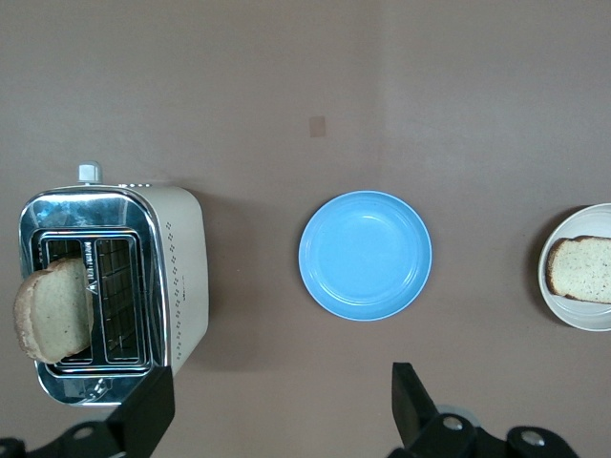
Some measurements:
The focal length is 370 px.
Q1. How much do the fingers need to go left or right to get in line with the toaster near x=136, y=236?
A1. left: 0.171 m

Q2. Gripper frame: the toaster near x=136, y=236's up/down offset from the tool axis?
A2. up: 0.039 m

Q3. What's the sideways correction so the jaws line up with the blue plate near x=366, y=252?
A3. right: 0.097 m

